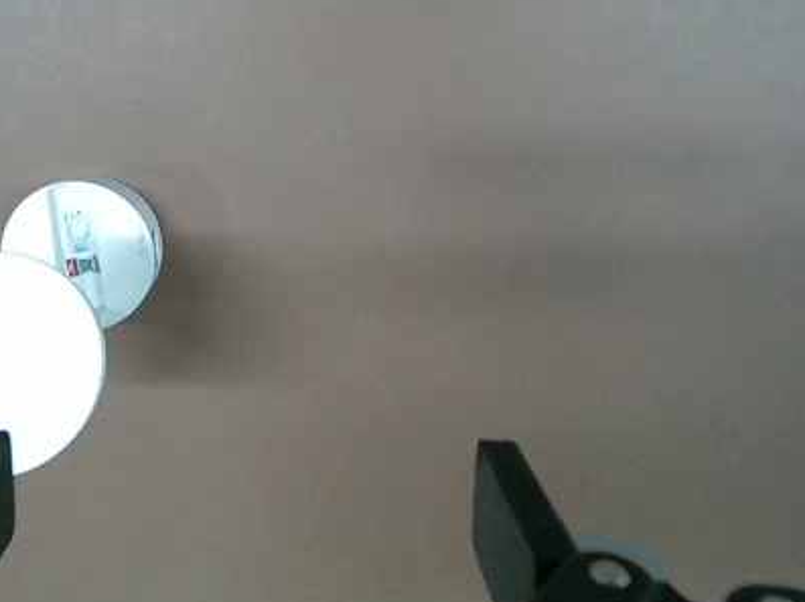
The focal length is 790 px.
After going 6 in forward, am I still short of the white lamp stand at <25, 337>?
Yep.

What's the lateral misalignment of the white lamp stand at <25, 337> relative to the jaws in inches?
5.3 in to the left.

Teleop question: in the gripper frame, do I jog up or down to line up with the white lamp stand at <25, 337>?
Down.

